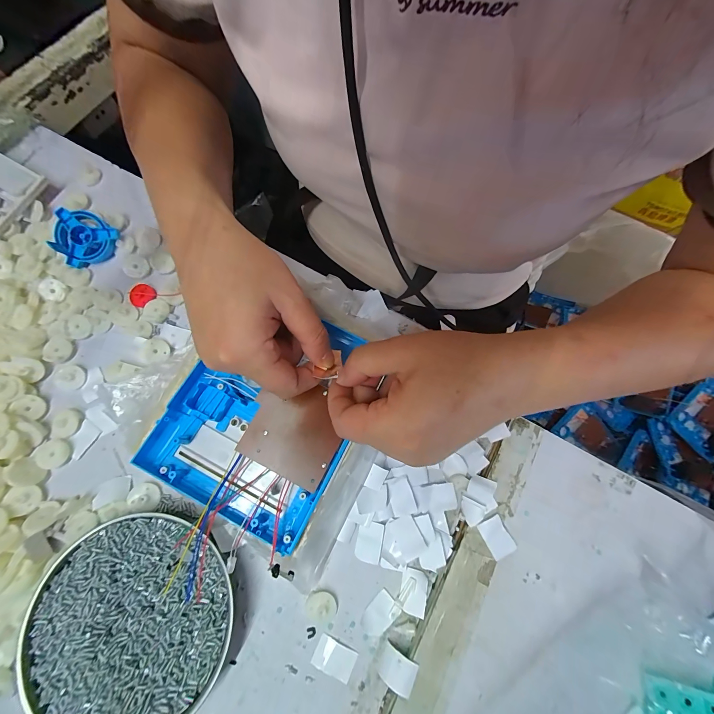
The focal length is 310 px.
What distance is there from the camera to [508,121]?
15.7 centimetres

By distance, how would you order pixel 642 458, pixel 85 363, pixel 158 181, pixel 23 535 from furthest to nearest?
pixel 642 458 > pixel 85 363 > pixel 23 535 > pixel 158 181

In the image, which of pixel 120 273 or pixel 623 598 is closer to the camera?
pixel 623 598

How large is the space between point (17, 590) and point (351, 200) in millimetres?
371

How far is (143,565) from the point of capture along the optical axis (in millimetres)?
221

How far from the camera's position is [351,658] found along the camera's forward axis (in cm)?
22.8

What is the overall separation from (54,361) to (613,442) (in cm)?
108.2

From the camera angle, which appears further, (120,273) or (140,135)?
(120,273)

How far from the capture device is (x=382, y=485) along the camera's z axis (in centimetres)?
25.8

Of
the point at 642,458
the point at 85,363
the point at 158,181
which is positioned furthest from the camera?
the point at 642,458

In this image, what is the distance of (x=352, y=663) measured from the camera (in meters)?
0.23

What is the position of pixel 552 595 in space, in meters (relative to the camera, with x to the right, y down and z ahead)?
(0.150, 0.182, 0.236)

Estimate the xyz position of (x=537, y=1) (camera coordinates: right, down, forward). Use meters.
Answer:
(0.076, -0.150, 0.130)

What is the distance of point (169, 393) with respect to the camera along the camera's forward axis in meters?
0.24

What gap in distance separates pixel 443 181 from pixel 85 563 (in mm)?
352

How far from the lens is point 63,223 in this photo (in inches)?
11.80

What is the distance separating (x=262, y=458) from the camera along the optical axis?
0.23 m

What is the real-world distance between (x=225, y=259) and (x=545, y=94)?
0.581 feet

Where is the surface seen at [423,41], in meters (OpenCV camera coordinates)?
(0.033, -0.156, 0.153)

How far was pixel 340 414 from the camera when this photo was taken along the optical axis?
0.19m

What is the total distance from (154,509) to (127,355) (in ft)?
0.45

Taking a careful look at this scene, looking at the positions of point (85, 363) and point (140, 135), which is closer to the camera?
point (140, 135)

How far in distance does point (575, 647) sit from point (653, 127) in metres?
0.33
